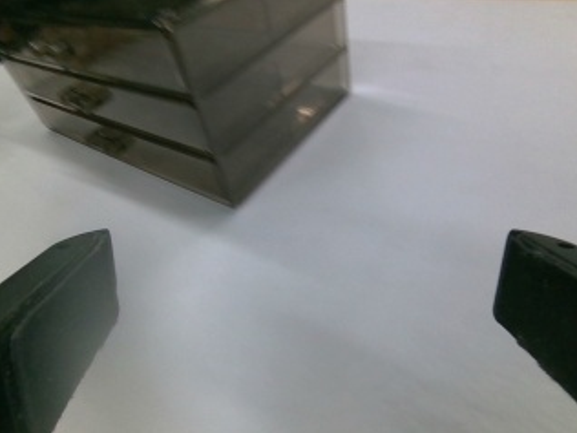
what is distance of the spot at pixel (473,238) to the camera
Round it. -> Its depth is about 18cm.
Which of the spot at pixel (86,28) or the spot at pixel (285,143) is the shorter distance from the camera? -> The spot at pixel (86,28) is the nearer one.
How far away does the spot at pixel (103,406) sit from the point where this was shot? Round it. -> The depth is 16cm.
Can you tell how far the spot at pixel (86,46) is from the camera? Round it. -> 20cm from the camera.
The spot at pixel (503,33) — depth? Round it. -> 30cm or so.
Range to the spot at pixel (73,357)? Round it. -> Looks like 7cm.
